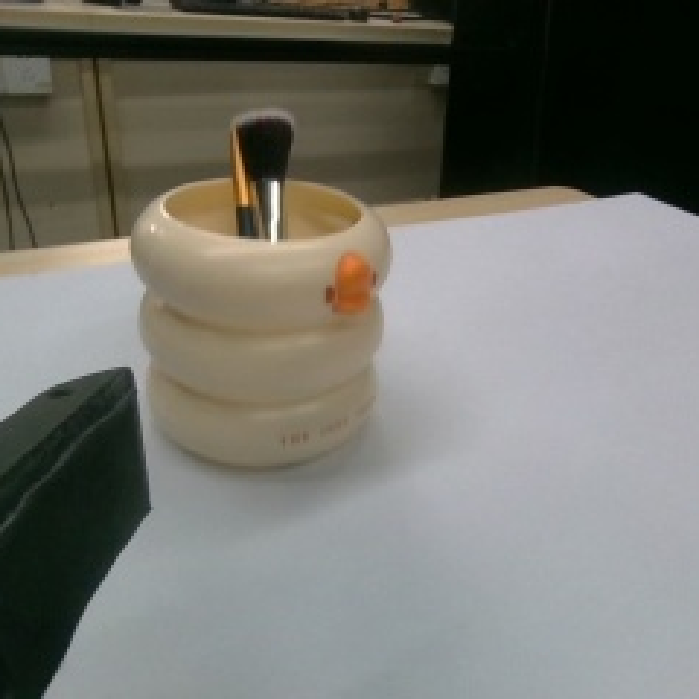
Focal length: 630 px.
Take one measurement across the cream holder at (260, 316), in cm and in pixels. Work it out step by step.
Actual size ≈ 9.5 cm
Opposite edges: (141, 321), (382, 321)
Size in the image = 382 - 141 = 241 px
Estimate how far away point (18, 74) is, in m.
1.213
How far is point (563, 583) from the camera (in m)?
0.226
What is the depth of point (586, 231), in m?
0.572
